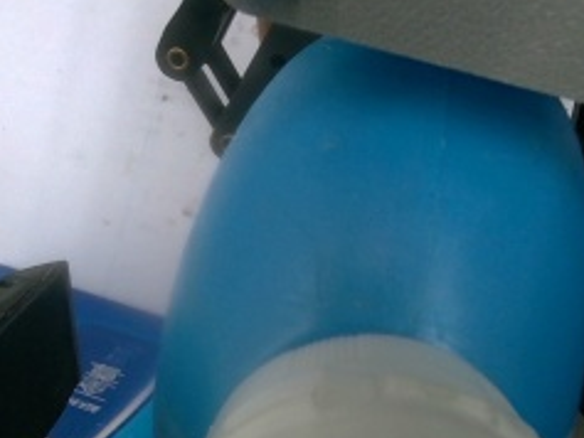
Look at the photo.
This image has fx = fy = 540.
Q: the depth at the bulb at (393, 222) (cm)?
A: 7.2 centimeters.
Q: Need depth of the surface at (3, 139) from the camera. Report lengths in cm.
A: 35.6 centimeters.
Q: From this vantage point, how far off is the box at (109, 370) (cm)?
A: 28.6 centimeters.
